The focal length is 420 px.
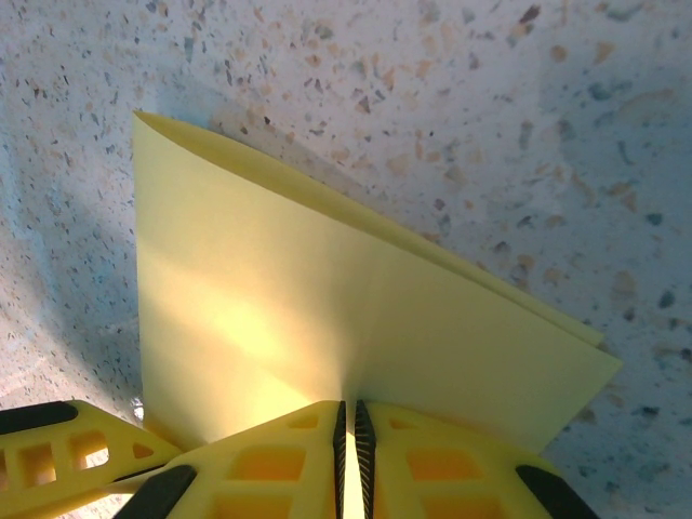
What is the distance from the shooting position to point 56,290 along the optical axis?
0.151 meters

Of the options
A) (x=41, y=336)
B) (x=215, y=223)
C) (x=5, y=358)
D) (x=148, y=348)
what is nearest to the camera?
(x=215, y=223)

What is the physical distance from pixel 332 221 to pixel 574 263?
0.039 m

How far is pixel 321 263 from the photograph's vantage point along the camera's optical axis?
0.262 ft

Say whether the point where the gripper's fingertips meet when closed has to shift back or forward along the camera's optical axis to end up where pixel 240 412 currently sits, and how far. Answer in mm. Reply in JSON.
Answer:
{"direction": "forward", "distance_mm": 20}

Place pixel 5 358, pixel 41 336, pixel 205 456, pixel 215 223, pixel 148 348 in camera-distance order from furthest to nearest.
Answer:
pixel 5 358
pixel 41 336
pixel 148 348
pixel 215 223
pixel 205 456

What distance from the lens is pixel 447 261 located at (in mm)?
69

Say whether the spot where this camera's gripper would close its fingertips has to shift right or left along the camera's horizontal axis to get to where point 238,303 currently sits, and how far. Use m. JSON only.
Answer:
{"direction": "left", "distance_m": 0.026}

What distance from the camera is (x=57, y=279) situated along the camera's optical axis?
0.147 meters

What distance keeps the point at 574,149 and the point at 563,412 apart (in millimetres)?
42

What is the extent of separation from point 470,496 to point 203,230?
0.071 metres

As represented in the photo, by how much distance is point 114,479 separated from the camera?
0.117 metres

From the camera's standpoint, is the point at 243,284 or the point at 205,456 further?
the point at 243,284

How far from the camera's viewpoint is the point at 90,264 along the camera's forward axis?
0.132 meters

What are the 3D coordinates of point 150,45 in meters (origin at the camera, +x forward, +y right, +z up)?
(0.088, -0.041, 0.046)

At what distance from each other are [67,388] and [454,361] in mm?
176

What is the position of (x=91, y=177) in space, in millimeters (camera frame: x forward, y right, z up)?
(115, -70, 24)

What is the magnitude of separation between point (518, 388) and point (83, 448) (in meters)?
0.123

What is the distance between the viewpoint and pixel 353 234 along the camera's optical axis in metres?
0.074

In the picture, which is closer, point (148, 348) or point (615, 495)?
point (615, 495)

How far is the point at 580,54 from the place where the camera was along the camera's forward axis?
5.2cm

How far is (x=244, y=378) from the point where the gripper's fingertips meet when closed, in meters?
0.031

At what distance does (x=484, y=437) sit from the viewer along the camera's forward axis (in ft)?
0.233

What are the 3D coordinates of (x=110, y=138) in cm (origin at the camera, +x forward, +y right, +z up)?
(10.5, -5.9, 3.1)

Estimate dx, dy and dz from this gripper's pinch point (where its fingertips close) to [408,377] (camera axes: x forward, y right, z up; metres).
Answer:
(-0.013, 0.010, 0.013)

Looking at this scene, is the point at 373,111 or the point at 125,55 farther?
the point at 125,55

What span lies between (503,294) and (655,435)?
0.030 m
